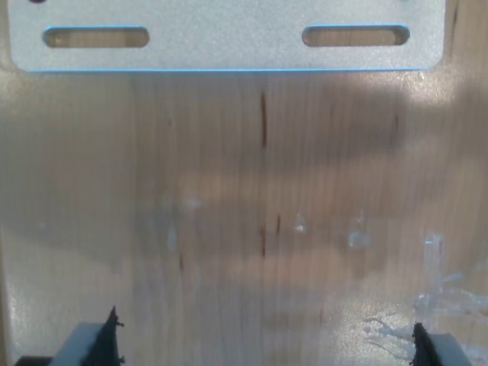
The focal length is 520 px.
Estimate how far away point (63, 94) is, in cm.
15.3
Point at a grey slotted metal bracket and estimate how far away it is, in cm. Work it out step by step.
Position in the image: (224, 39)
Edge pixels: (9, 35), (443, 35)
Span in the image = 443 - 9 = 434 px
Real span ≈ 12.2 cm
Distance = focal length × real span / span in the image = 520 × 12.2 / 434 = 14.6 cm
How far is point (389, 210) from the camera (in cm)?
15.9
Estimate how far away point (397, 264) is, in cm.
16.3
